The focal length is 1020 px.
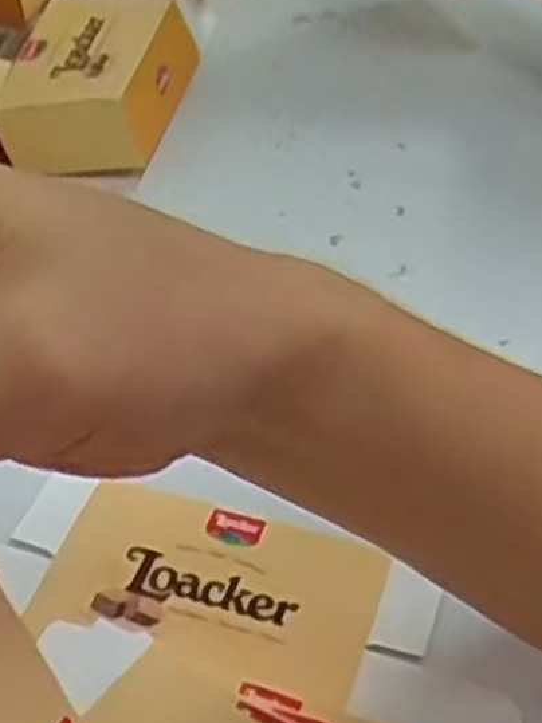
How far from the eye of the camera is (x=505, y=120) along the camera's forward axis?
1.764 ft

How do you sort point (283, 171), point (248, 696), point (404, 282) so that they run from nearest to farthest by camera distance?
point (248, 696) < point (404, 282) < point (283, 171)

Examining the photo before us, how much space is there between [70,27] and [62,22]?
1.2 centimetres

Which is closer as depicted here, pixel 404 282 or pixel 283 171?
pixel 404 282

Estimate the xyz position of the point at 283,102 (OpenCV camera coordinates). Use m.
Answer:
(0.007, -0.147, 0.573)

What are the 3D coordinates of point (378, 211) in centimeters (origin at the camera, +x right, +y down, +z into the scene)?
(5.4, -7.5, 50.6)

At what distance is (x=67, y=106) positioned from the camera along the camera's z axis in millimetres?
504

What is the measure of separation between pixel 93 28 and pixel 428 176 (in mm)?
204

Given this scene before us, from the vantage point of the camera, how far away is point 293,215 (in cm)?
50.6

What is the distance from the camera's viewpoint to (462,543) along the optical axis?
246mm

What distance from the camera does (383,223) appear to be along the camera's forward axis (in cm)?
50.0

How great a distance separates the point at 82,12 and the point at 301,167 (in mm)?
165

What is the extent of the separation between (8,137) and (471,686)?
13.69 inches

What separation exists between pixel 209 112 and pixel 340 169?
0.303ft

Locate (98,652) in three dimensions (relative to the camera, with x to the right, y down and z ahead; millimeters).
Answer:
(-53, 90, 326)

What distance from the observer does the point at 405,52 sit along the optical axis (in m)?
0.590

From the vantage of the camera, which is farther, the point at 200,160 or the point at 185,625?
the point at 200,160

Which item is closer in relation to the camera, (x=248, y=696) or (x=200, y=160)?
(x=248, y=696)

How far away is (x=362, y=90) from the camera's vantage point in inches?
22.48

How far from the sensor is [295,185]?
520 millimetres

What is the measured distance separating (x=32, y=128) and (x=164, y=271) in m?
0.386

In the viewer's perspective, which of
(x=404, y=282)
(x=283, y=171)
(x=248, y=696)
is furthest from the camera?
(x=283, y=171)

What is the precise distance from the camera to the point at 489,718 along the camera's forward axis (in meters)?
0.333
